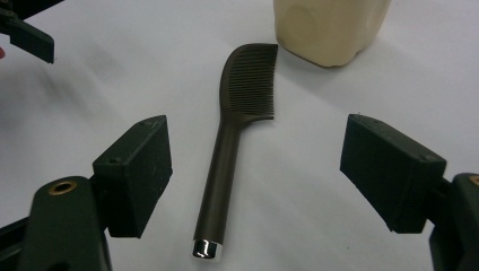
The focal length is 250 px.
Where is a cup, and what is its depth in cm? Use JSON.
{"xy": [330, 27], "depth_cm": 19.8}
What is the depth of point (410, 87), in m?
0.210
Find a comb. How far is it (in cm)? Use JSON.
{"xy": [234, 140], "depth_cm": 19.0}
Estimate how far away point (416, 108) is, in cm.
19.7
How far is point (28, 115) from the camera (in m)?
0.262
